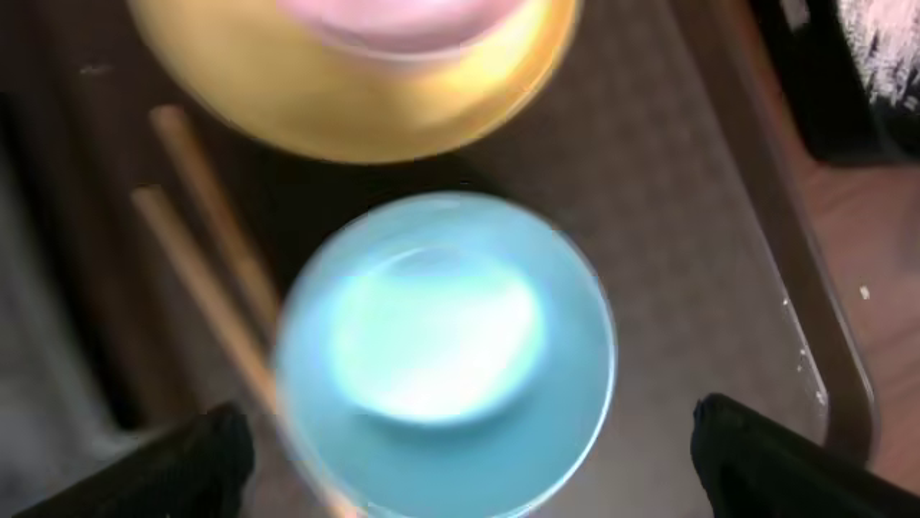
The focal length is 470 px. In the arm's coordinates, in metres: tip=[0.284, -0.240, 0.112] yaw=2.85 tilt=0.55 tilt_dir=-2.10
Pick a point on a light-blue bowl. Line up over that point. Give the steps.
Light-blue bowl: pixel (447, 353)
Spot straight below the gripper: (425, 355)
Error right in the picture ≈ 0.010 m
Error up in the picture ≈ 0.001 m
Picture right, in the arm's axes = (cos(yaw), sin(yaw)) = (cos(2.85), sin(2.85)) = (-0.958, 0.287)
Picture up, in the arm's axes = (-sin(yaw), cos(yaw)) = (-0.287, -0.958)
Move = error right · picture right + error up · picture up = 0.010 · (-0.958, 0.287) + 0.001 · (-0.287, -0.958) = (-0.010, 0.002) m
New position = tip + move = (0.284, -0.240) + (-0.010, 0.002) = (0.274, -0.238) m
Length of the move = √((-0.010)² + 0.002²) = 0.010 m
Lined up before the move (within 0.02 m)? 0.010 < 0.02, so yes
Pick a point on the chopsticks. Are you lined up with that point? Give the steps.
Chopsticks: pixel (191, 259)
Spot straight below the gripper: (425, 355)
Error right in the picture ≈ -0.099 m
Error up in the picture ≈ 0.041 m
Picture right, in the arm's axes = (cos(yaw), sin(yaw)) = (cos(2.85), sin(2.85)) = (-0.958, 0.287)
Picture up, in the arm's axes = (-sin(yaw), cos(yaw)) = (-0.287, -0.958)
Move = error right · picture right + error up · picture up = -0.099 · (-0.958, 0.287) + 0.041 · (-0.287, -0.958) = (0.083, -0.068) m
New position = tip + move = (0.284, -0.240) + (0.083, -0.068) = (0.367, -0.308) m
Length of the move = √(0.083² + (-0.068)²) = 0.107 m
Lined up (within 0.02 m)? 0.107 ≥ 0.02, so no
